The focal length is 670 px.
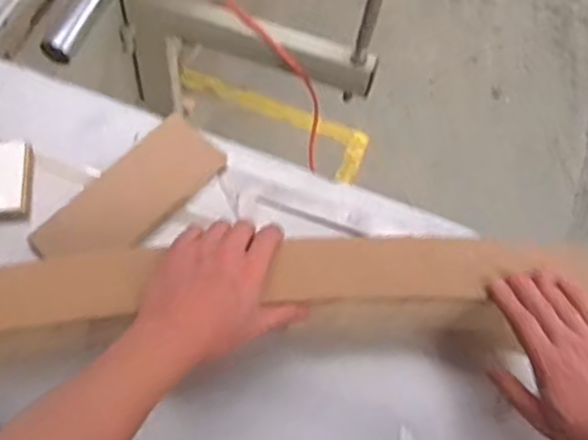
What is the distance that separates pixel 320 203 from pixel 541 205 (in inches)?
47.60

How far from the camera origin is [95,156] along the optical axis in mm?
763

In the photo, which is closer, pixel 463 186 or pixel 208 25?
pixel 208 25

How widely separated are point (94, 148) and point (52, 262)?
0.156 m

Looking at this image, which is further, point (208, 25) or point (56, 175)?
point (208, 25)

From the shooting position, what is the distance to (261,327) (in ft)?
1.936

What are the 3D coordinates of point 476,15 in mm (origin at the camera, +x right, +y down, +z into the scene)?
(541, -607, 2007)

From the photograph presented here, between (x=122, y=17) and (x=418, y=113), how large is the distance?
2.975ft

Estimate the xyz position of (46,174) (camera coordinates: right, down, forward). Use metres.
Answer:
(-0.278, -0.051, 0.737)

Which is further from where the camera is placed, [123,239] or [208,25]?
[208,25]

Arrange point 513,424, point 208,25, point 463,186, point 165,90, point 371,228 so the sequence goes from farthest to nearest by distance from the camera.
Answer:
point 463,186, point 165,90, point 208,25, point 371,228, point 513,424

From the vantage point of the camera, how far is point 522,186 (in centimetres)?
179.9

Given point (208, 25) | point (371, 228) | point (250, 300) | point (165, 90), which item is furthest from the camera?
point (165, 90)

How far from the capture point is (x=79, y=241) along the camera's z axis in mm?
705

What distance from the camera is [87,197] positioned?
73.2cm

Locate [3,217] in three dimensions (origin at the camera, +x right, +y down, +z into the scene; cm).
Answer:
(-31.2, -0.3, 70.3)

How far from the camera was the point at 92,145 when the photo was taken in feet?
2.522

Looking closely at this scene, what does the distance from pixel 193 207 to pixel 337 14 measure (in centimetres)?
145.4

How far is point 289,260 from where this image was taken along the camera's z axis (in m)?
0.608

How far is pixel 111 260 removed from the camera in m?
0.659

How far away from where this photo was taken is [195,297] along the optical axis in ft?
1.758

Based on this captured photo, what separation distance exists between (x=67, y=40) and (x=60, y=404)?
580 mm

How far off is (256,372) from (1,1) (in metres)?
0.582
